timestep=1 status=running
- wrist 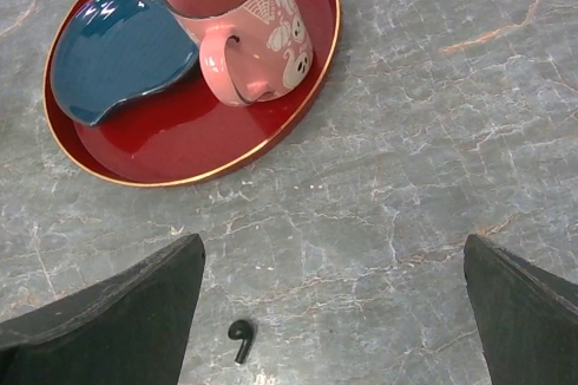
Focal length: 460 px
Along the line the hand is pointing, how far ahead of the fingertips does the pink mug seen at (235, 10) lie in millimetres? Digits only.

203

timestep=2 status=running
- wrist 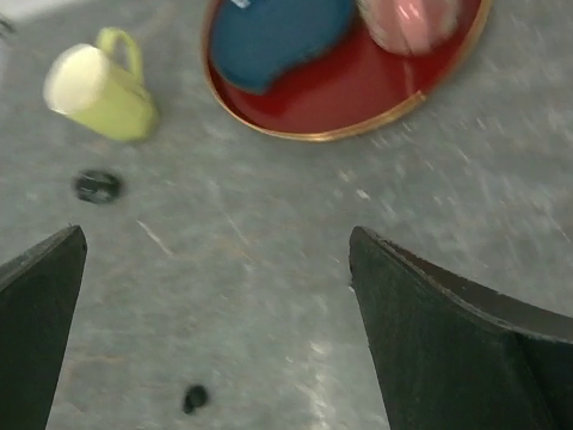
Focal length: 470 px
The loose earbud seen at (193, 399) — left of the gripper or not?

yes

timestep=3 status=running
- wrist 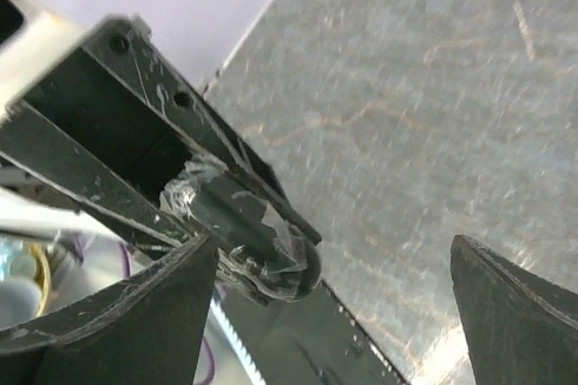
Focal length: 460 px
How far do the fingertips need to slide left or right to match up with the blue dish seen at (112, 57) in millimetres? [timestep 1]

218 left

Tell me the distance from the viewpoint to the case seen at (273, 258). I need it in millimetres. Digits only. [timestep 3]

157

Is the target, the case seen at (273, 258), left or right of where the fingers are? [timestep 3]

left

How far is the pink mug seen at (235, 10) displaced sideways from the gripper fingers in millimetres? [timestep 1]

65 left

